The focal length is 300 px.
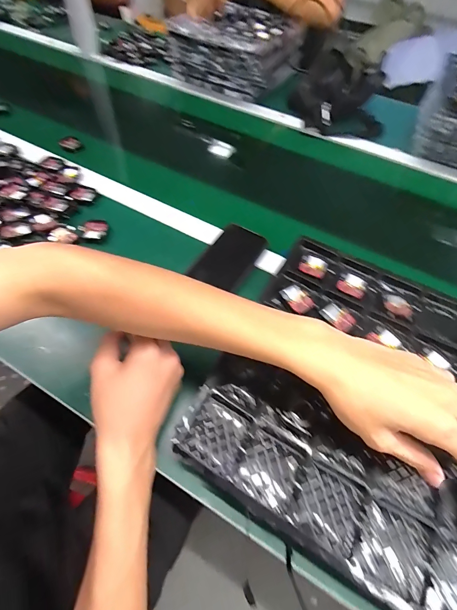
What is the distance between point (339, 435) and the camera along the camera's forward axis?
1.009ft

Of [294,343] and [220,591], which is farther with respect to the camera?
[220,591]

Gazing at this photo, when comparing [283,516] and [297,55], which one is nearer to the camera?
[283,516]

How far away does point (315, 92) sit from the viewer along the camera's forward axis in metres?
0.70

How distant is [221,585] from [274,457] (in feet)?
2.33

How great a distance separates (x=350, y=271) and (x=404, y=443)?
241 millimetres

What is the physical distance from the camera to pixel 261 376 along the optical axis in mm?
384

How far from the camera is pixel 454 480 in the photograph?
28.6 centimetres

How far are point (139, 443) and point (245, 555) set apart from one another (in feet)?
2.54

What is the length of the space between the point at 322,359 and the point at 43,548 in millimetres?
463

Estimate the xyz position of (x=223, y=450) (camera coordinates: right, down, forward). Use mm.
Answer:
(-5, 143, 295)

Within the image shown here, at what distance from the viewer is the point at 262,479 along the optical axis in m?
0.28

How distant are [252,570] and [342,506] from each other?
0.75 m

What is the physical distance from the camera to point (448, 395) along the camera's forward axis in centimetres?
23.1

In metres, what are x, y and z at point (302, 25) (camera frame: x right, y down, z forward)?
(0.189, -0.717, 0.771)

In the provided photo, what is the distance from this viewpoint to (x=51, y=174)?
0.56 metres

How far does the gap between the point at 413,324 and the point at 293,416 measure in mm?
198

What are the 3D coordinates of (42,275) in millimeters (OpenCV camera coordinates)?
(-150, -24, 242)

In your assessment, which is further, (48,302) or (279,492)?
(279,492)

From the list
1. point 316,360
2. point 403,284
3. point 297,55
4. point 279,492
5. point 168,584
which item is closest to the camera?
point 316,360

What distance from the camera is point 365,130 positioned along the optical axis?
71.0cm

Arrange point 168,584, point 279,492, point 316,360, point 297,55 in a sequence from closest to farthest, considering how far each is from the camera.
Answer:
point 316,360 < point 279,492 < point 168,584 < point 297,55

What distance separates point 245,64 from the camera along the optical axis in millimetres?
685
